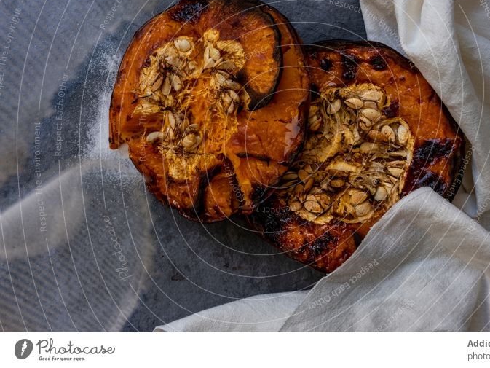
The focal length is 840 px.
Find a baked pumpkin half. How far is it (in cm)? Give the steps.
Pixel: (360, 152)
Edge pixels: (296, 257), (410, 63)
Span in the image = sqrt((410 - 296)^2 + (257 - 63)^2) = 225 px
Physical span ≈ 18.0 cm
Depth = focal length * physical span / span in the image = 840 * 18.0 / 225 = 67.2 cm
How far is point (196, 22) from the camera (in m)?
0.65
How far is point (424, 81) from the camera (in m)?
0.68
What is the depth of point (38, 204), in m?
0.76
